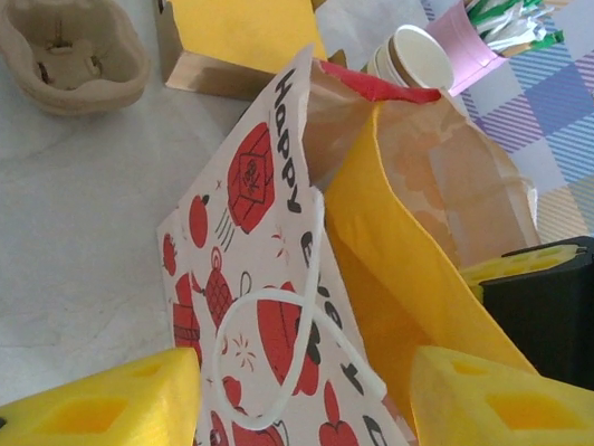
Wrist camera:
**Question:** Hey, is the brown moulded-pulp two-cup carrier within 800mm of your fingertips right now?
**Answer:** yes

